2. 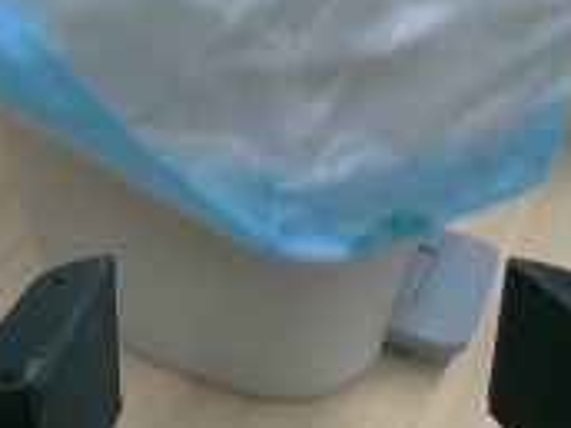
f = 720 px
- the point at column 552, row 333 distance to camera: 90 millimeters.
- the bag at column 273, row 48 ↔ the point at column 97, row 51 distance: 41 millimeters.
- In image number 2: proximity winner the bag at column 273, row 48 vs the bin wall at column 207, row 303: The bag.
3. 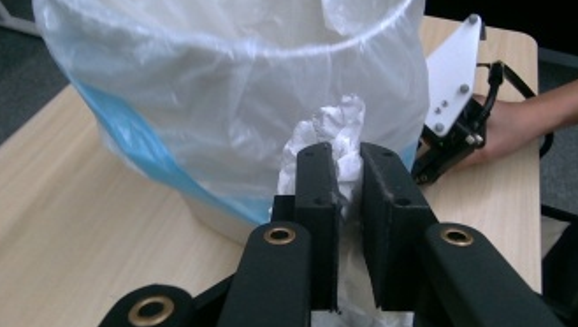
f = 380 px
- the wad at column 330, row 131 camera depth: 126 millimeters.
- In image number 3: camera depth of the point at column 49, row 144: 469 millimeters.
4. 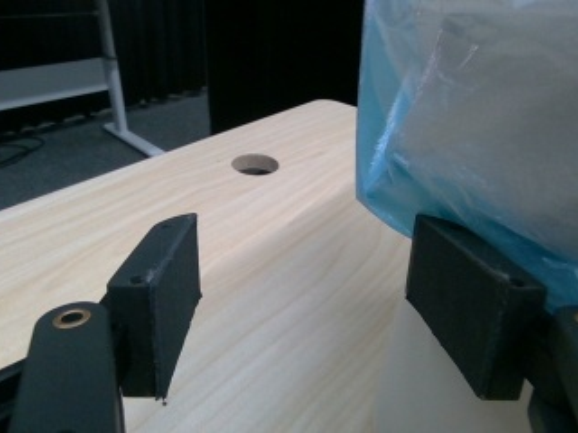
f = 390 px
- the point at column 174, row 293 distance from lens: 79 millimeters.
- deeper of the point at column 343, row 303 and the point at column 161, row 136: The point at column 161, row 136.
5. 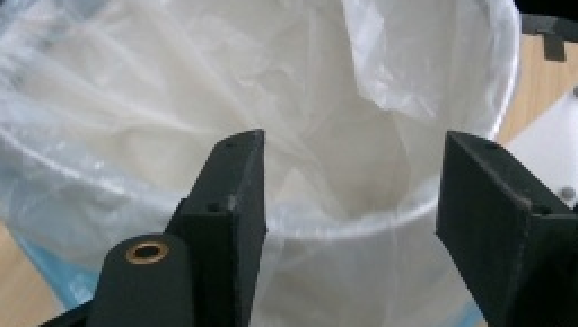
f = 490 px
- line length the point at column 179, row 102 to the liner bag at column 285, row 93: 77 millimeters.
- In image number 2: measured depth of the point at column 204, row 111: 174 millimeters.
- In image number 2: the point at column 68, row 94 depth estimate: 171 millimeters.
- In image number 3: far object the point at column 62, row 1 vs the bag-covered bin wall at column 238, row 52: The point at column 62, row 1.
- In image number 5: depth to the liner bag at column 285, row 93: 343 millimeters.
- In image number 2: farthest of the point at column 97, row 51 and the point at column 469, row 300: The point at column 469, row 300.
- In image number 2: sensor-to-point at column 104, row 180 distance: 247 millimeters.
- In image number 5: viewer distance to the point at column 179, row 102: 304 millimeters.
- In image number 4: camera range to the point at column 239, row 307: 248 millimeters.
